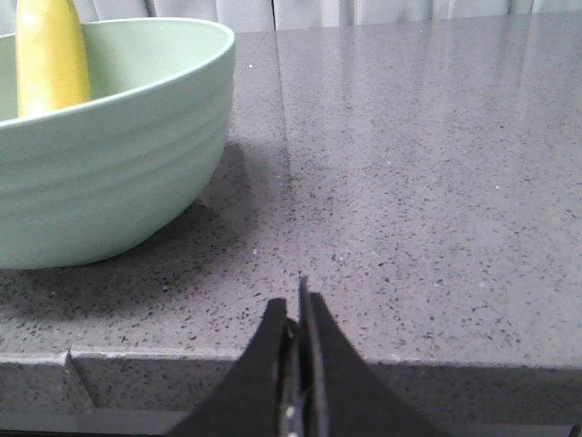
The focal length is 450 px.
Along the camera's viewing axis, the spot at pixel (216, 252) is 24.0 cm out.
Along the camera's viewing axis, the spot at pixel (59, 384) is 19.3 cm out.
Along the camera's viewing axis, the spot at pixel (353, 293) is 20.6 cm out.
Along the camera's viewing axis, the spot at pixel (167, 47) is 30.1 cm out.
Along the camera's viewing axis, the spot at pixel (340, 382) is 7.4 cm out.
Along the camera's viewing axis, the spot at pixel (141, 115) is 17.0 cm out.
